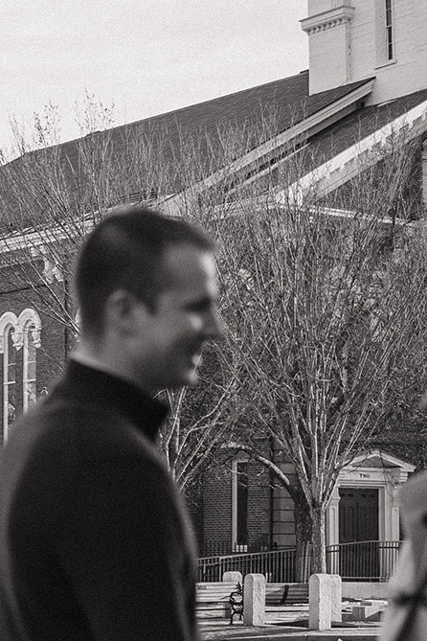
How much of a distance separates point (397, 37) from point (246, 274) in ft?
55.5

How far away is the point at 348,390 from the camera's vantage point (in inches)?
1381

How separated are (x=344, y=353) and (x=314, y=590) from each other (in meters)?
5.22

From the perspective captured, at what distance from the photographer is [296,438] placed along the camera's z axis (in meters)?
35.3

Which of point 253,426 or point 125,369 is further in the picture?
point 253,426

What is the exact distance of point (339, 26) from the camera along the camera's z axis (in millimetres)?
51757

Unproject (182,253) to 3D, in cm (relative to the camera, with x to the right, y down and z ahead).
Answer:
(-6, -12, 325)

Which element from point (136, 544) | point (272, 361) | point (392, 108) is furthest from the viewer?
point (392, 108)

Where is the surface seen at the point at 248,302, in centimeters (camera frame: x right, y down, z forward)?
(68, -35, 3508)

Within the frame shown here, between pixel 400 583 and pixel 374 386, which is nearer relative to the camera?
pixel 400 583

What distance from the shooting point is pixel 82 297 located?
3317 millimetres

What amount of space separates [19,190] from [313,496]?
9.13 meters

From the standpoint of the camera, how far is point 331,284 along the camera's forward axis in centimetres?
3554

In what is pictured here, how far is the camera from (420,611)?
10.8 feet

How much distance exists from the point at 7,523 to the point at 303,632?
2842 cm

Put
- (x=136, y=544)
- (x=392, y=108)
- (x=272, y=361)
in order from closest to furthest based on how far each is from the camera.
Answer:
(x=136, y=544) < (x=272, y=361) < (x=392, y=108)

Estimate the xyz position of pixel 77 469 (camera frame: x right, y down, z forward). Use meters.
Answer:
(-0.23, 0.25, 3.06)

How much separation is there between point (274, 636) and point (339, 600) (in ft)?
7.86

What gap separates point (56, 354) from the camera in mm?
45680

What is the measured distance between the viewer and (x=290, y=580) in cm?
4428

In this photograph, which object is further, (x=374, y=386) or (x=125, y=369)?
(x=374, y=386)

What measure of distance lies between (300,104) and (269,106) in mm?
2409

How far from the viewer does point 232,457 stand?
40590 mm
